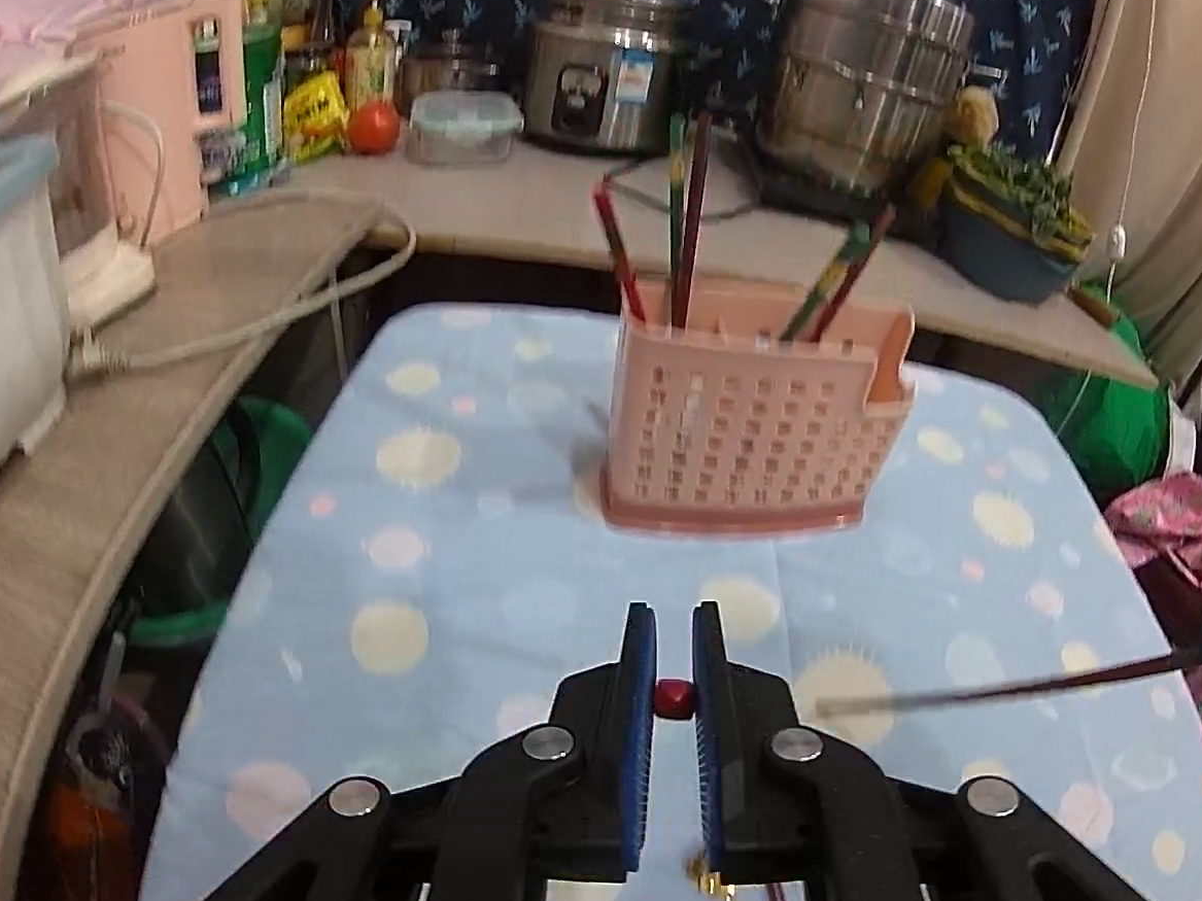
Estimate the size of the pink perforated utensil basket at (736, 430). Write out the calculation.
Actual span ≈ 16.0 cm
Edges: (747, 533), (771, 285)
Apparent span = √((771 − 747)² + (533 − 285)²) = 249 px
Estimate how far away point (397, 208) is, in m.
0.625
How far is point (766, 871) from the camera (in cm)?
6.4
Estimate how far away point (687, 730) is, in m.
0.309
